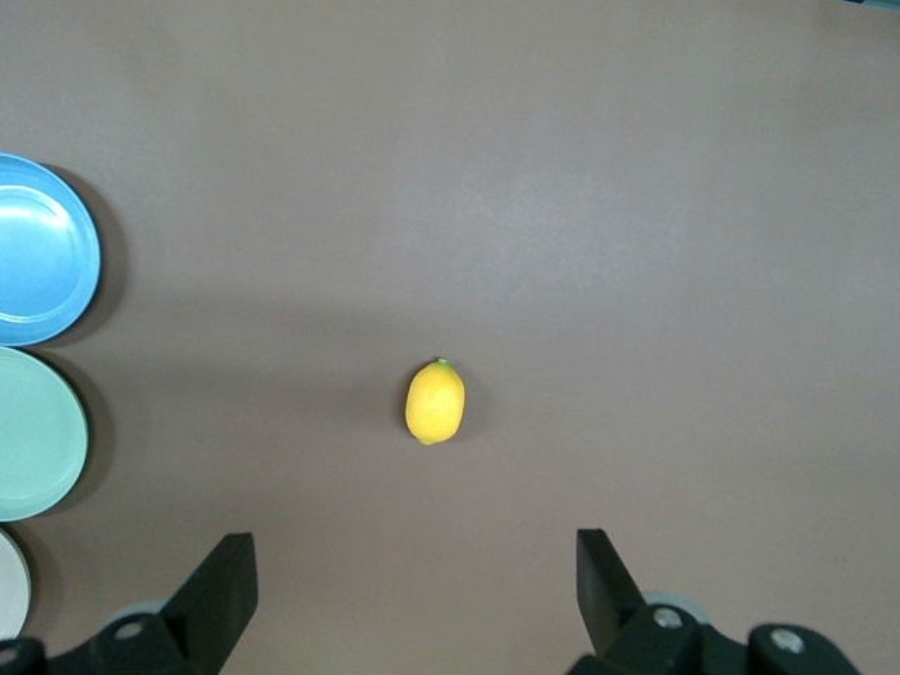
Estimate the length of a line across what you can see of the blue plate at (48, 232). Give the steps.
Real size ≈ 17.0 cm
Opposite edges: (49, 172), (49, 336)
Apparent size = 336 - 172 = 164 px
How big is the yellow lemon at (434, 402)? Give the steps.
Real size ≈ 8.9 cm
Opposite edges: (431, 442), (439, 359)
Apparent size = √((439 - 431)² + (442 - 359)²) = 83 px
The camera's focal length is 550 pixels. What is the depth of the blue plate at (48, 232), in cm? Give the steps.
Depth = focal length · real size / apparent size = 550 · 17.0 / 164 = 57.0 cm
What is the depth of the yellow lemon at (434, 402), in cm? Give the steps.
Depth = focal length · real size / apparent size = 550 · 8.9 / 83 = 59.0 cm
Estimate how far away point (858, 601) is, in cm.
66.7
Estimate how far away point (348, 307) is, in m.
0.600
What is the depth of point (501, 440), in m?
0.626
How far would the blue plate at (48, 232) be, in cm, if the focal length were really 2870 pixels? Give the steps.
Depth = focal length · real size / apparent size = 2870 · 17.0 / 164 = 297.5 cm
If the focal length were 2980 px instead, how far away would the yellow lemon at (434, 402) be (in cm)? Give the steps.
Depth = focal length · real size / apparent size = 2980 · 8.9 / 83 = 319.5 cm
